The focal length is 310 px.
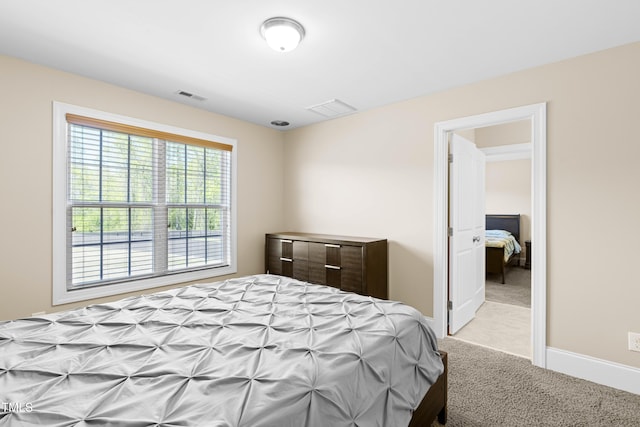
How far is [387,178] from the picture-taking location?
354 centimetres

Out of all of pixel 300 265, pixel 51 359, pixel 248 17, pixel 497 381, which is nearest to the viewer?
pixel 51 359

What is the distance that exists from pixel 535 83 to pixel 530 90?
0.20 ft

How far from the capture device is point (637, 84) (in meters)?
2.19

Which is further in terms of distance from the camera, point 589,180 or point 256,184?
point 256,184

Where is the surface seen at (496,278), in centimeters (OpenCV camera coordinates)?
(325, 120, 566)

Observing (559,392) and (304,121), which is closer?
(559,392)

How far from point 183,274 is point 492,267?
5.03 m

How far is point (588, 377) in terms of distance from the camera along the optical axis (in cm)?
233

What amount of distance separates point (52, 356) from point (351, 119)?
348 cm

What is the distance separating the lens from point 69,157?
2.75 metres

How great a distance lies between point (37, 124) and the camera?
2.55 metres

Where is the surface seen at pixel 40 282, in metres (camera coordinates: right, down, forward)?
(-2.35, 0.58, 2.58)

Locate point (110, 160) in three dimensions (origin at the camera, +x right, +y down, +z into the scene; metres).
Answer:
(-2.05, -0.52, 3.00)

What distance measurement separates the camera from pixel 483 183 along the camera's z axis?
13.8 feet

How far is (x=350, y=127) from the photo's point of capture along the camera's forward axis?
3877 millimetres

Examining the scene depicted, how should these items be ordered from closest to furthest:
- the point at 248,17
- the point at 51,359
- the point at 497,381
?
the point at 51,359
the point at 248,17
the point at 497,381

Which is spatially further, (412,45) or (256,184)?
(256,184)

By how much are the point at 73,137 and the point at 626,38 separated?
4.45 m

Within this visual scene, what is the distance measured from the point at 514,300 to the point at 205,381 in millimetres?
4645

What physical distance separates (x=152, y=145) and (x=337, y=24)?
237 cm

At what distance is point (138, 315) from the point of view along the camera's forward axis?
1.74 metres

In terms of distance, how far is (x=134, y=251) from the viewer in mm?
3193
